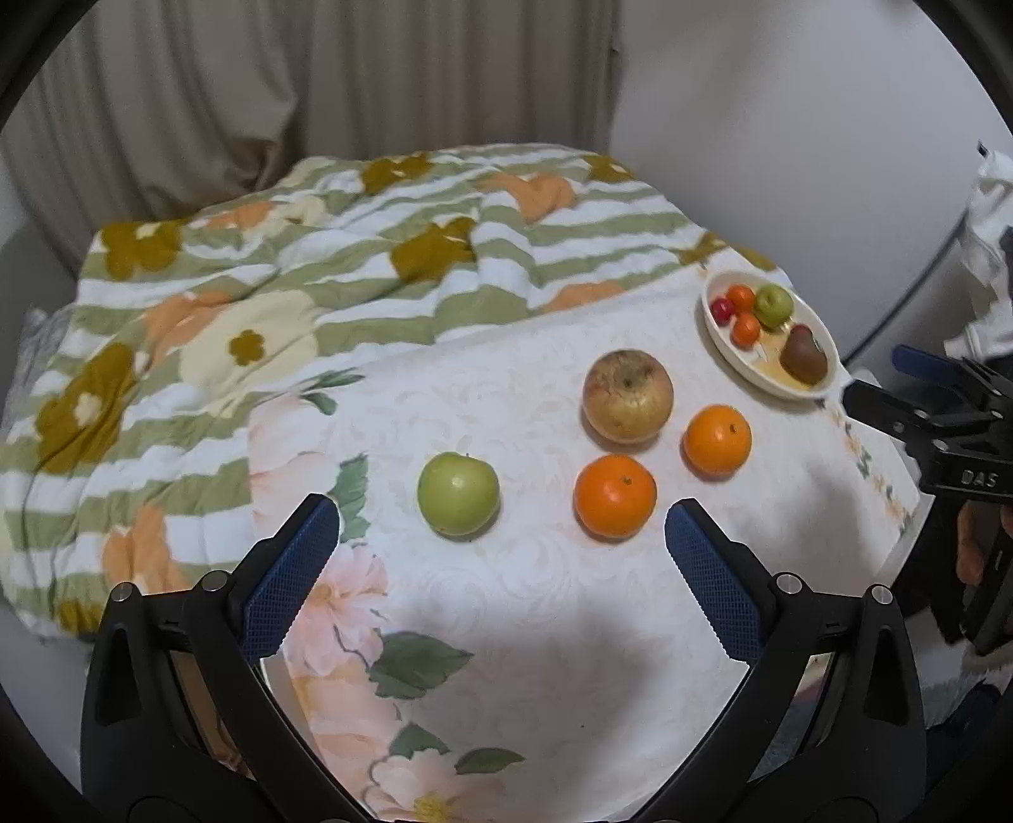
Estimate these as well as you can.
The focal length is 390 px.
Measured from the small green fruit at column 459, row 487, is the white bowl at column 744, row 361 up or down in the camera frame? up
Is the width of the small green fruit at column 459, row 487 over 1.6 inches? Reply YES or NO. YES
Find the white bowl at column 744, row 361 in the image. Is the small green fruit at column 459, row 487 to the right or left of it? left
